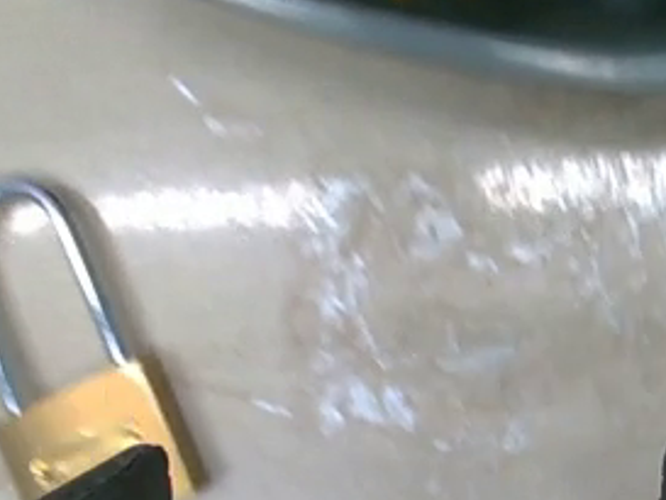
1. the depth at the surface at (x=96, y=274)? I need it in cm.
31.1 centimeters
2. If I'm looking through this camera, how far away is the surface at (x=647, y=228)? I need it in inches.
10.3 inches
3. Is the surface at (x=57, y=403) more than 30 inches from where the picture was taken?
Nope
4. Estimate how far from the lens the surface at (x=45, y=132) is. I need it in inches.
12.5 inches
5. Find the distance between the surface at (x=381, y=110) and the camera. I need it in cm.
28.4 centimeters
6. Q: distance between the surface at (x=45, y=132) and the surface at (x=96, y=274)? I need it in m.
0.048 meters
